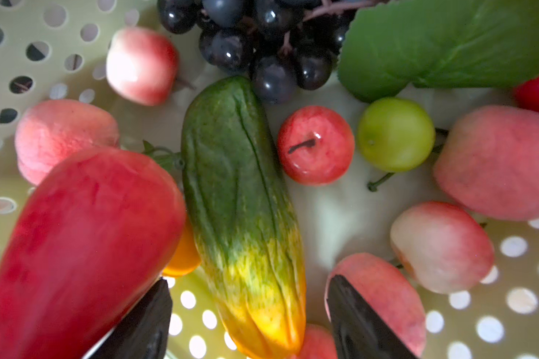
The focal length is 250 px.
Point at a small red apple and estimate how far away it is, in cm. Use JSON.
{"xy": [315, 144], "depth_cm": 12.7}
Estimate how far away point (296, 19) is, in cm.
10.5
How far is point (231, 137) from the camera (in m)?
0.124
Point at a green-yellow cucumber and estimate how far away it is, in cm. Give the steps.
Position in the image: (238, 185)
Endpoints: (193, 235), (293, 209)
Size in the image = sqrt((293 - 193)^2 + (235 - 209)^2) = 103 px
Physical size ≈ 5.4 cm
Depth = focal length * physical size / size in the image = 250 * 5.4 / 103 = 13.1 cm
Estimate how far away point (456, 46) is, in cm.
8.4
